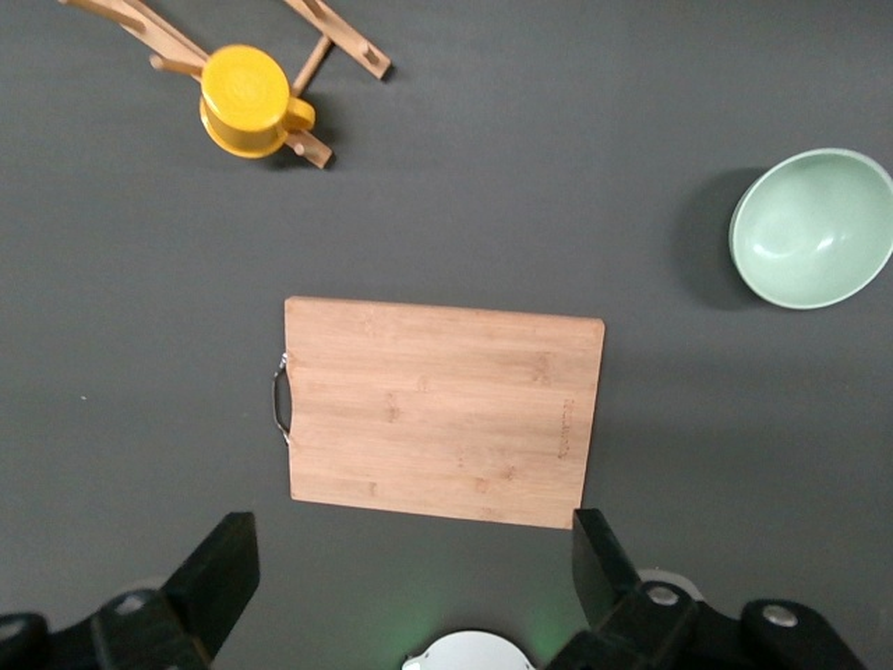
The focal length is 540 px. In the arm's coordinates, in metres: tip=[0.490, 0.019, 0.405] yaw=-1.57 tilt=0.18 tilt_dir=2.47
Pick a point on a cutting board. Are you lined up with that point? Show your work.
Cutting board: pixel (454, 412)
Spot straight below the gripper: (484, 313)
Error right in the image: about -0.033 m
Error up in the image: about -0.107 m
Image right, in the arm's axes = (cos(yaw), sin(yaw)) = (cos(-1.57), sin(-1.57)) = (0.001, -1.000)
Image up, in the arm's axes = (-sin(yaw), cos(yaw)) = (1.000, 0.001)
Move = error right * image right + error up * image up = -0.033 * (0.001, -1.000) + (-0.107) * (1.000, 0.001) = (-0.107, 0.033) m
New position = tip + move = (0.490, 0.019) + (-0.107, 0.033) = (0.383, 0.052) m
Length of the move = sqrt((-0.107)^2 + 0.033^2) = 0.112 m
Lined up (within 0.02 m)? 0.112 >= 0.02, so no
